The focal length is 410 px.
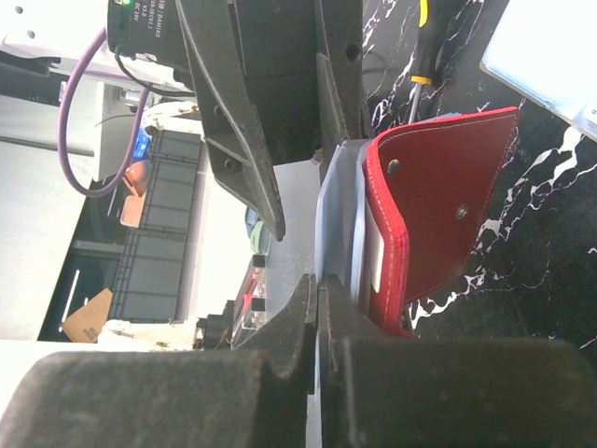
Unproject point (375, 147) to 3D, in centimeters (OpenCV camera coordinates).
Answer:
(2.5, -2.4, 12.7)

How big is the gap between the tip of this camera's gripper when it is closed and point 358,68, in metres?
0.105

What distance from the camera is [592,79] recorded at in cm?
17.2

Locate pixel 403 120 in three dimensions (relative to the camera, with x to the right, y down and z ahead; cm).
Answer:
(9.8, -9.6, 37.1)

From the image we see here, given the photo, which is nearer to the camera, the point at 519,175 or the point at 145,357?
the point at 145,357

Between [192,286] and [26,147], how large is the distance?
174.6 cm

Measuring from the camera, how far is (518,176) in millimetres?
223

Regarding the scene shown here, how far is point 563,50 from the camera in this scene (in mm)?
184

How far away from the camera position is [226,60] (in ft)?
0.598

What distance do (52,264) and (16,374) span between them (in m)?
0.702

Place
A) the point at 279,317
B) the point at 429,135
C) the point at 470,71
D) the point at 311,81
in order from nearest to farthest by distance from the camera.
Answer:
the point at 279,317, the point at 429,135, the point at 311,81, the point at 470,71

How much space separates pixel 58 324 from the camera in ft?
8.190

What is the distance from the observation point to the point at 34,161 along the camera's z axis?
118.69 inches

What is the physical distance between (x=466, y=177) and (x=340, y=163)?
58 mm

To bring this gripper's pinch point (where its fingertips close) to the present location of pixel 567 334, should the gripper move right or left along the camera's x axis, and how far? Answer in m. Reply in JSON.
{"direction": "right", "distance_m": 0.123}

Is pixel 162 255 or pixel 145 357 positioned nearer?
pixel 145 357

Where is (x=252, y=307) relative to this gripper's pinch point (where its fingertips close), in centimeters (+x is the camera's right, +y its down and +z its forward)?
(-10.1, 16.2, 73.7)

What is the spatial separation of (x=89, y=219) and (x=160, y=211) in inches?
24.21

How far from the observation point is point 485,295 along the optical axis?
0.772 feet

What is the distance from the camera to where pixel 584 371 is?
0.031 meters

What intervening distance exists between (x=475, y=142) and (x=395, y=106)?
26.3cm

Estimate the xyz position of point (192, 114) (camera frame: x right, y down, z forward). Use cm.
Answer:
(-39.7, -41.4, 155.8)

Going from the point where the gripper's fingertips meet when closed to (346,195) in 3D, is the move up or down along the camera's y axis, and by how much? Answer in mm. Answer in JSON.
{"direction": "up", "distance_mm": 28}

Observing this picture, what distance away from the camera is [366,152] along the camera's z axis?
0.127 m

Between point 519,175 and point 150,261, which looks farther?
point 150,261

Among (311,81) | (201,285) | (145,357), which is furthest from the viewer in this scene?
(201,285)

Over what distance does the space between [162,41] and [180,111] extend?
1.362m
